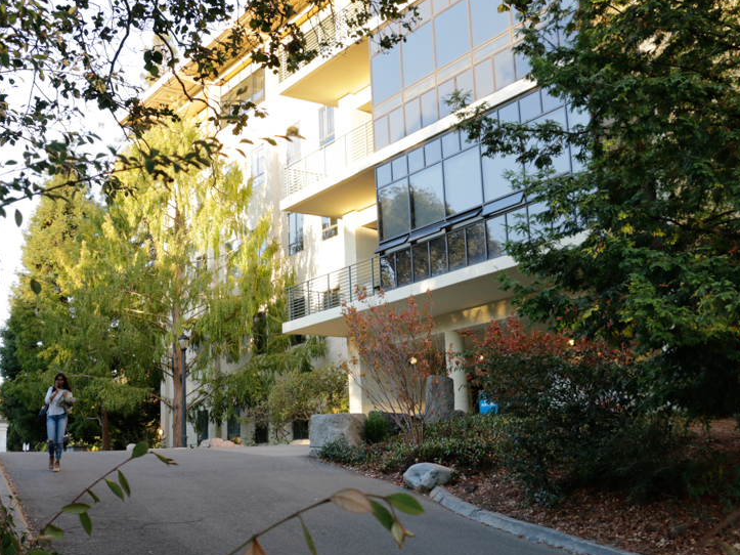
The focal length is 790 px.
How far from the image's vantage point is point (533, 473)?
9902 mm

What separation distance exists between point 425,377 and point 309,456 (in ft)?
9.15

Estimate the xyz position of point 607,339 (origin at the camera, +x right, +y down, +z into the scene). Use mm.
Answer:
(2694, 704, 9164)

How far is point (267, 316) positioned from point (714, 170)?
71.2ft

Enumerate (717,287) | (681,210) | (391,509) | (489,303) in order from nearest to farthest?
1. (391,509)
2. (717,287)
3. (681,210)
4. (489,303)

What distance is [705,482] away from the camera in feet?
29.5

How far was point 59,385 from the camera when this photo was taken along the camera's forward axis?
12.6m

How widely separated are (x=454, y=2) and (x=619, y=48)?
1280 centimetres

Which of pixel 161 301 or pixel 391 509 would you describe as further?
pixel 161 301

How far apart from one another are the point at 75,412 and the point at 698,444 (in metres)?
24.8

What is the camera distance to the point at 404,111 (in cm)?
2248

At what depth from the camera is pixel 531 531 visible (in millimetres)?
8974

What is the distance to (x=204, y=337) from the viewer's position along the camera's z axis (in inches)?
1090

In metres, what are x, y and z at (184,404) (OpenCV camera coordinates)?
(-5.73, 3.94, 24.11)

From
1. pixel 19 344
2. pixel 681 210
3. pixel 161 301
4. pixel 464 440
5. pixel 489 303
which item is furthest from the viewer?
pixel 19 344

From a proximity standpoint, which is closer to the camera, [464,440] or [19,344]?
[464,440]

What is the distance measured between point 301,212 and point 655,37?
62.8 ft

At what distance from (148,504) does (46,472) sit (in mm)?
3674

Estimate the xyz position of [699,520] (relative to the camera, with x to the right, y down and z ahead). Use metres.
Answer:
(3.33, 2.46, 8.21)

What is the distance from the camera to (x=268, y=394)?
86.2 feet

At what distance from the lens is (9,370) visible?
38.7m

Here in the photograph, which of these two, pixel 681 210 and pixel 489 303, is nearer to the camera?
pixel 681 210

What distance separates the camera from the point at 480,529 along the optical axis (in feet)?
30.4
